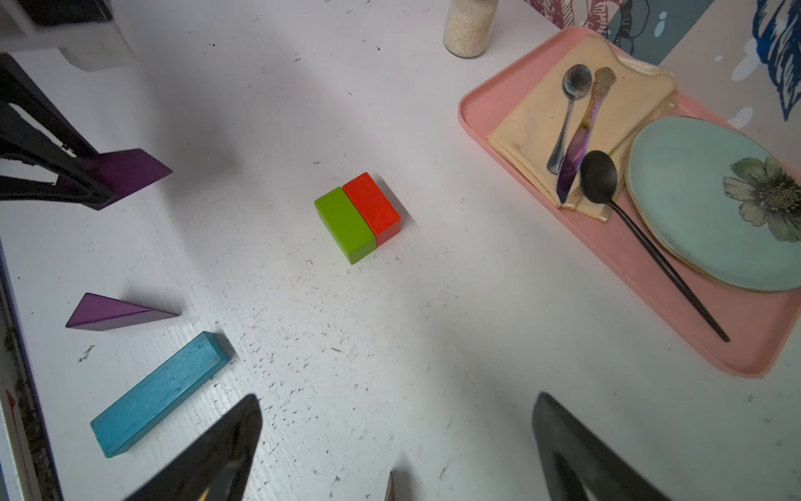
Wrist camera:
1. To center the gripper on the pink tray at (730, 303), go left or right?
right
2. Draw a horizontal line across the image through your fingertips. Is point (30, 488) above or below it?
below
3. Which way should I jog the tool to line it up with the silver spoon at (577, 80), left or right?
right
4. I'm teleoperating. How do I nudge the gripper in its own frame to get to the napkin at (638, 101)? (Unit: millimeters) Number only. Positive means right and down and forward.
[295, -84, 327]
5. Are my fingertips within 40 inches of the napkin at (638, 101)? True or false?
true
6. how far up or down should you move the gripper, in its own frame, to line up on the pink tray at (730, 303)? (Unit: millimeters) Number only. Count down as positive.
81
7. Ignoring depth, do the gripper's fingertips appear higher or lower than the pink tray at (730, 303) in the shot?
lower
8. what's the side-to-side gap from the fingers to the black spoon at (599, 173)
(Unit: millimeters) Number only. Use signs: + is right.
215
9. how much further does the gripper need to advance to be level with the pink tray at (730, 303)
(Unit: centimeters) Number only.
16.5
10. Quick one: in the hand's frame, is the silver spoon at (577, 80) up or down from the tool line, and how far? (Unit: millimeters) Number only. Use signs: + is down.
-106
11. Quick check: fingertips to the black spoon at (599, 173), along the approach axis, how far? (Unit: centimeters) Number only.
24.6
